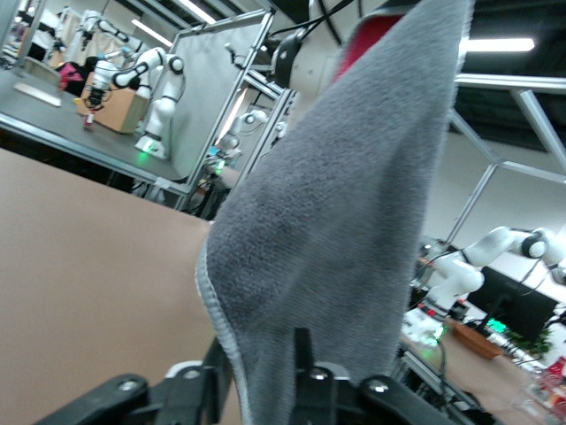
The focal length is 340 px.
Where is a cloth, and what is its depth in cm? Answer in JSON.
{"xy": [335, 222], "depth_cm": 14.8}
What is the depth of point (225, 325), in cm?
13.4
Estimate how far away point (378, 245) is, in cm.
16.1
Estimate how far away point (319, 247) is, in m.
0.15
